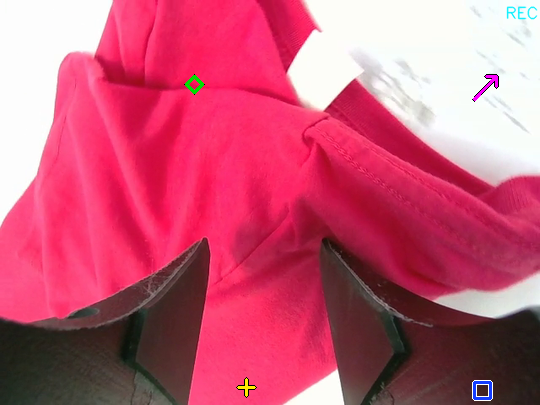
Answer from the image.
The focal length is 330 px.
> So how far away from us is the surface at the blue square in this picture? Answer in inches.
1.7 in, roughly.
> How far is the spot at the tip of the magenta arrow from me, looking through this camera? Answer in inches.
Roughly 4.9 in from the viewpoint.
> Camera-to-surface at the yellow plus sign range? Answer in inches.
I'd say 6.9 in.
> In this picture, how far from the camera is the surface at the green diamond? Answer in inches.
6.8 in, roughly.
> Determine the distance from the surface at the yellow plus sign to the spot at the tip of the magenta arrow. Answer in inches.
Just about 7.2 in.
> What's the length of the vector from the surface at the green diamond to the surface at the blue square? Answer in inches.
The distance is about 6.7 in.
